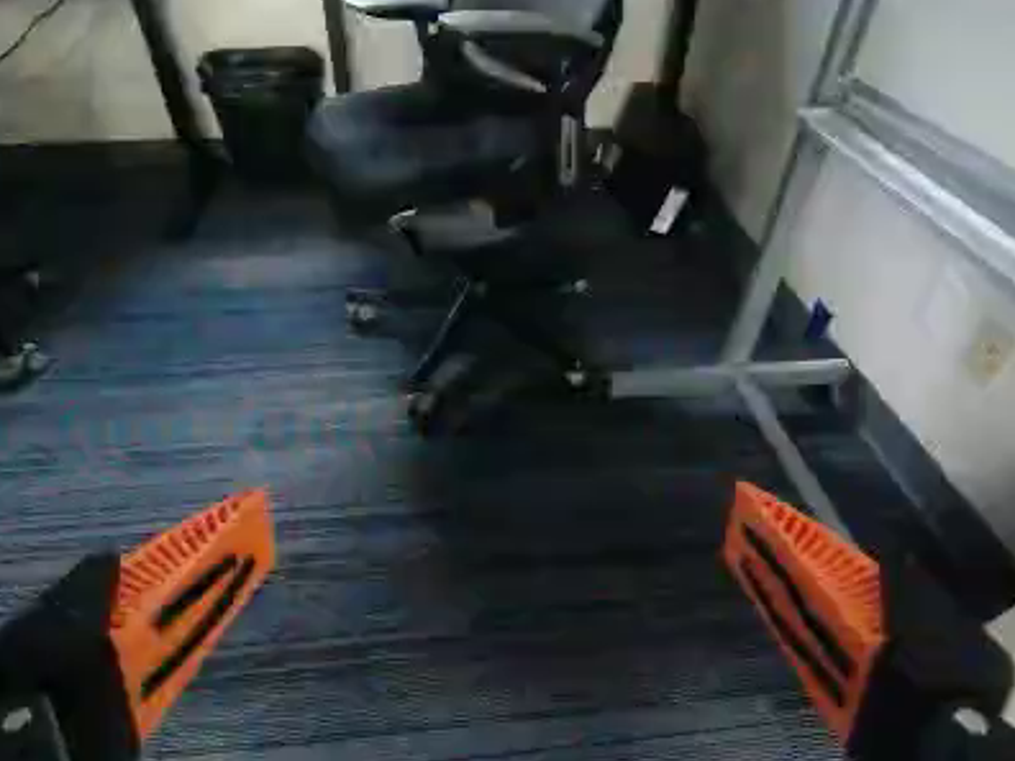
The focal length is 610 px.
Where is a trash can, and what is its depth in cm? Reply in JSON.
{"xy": [262, 106], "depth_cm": 199.5}
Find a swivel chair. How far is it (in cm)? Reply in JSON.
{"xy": [495, 80], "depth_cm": 133.3}
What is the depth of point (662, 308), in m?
1.66
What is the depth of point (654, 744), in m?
0.87
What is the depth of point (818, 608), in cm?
13.4
